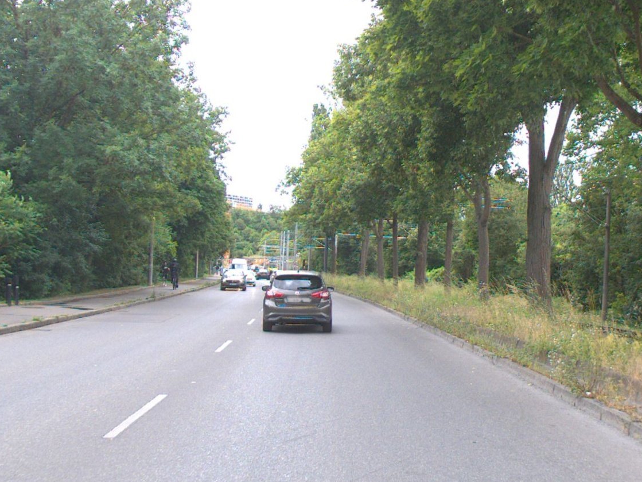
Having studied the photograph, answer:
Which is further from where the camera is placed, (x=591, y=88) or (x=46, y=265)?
(x=46, y=265)

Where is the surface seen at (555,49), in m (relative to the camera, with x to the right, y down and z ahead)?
(3.57, -2.77, 14.00)

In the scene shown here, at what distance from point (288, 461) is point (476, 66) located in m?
8.95

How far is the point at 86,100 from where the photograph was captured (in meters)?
37.2

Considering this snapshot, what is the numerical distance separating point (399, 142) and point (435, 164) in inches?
55.8

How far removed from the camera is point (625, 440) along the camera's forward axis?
8.48m

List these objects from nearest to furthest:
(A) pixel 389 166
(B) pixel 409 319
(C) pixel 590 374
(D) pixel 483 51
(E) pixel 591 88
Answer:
(C) pixel 590 374
(D) pixel 483 51
(E) pixel 591 88
(A) pixel 389 166
(B) pixel 409 319

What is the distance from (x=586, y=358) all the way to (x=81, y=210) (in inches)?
1175

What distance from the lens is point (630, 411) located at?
9359mm

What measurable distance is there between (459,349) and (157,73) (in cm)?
2730

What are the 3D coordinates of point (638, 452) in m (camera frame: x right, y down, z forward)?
(2.78, 1.76, 7.89)

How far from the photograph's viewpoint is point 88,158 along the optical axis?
124 feet

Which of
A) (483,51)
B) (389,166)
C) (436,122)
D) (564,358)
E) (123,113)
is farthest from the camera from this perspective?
(123,113)

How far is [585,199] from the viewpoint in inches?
2222

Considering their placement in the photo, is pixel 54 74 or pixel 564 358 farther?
pixel 54 74

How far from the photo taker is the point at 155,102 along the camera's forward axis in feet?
137

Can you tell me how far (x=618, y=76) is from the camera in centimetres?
1825

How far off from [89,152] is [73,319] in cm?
1182

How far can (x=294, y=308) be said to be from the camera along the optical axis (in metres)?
22.5

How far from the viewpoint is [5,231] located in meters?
30.7

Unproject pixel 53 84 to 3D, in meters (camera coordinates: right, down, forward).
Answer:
(-9.71, -5.42, 34.61)

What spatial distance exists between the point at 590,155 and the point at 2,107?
35.6 m
